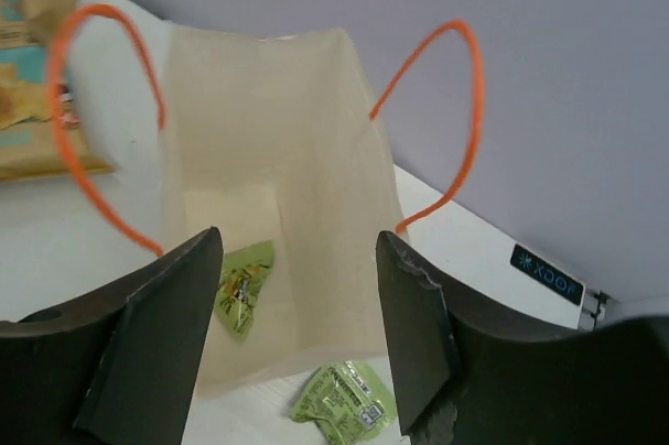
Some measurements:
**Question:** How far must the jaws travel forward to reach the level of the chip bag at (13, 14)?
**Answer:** 32.0 cm

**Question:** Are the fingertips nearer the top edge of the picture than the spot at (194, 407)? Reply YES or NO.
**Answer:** YES

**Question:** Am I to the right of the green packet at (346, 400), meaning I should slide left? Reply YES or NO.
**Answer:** NO

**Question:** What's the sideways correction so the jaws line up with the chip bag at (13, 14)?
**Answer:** 29.6 cm left

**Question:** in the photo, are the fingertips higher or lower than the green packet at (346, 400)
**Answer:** higher

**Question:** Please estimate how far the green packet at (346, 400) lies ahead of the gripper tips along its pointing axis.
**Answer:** 3.2 cm

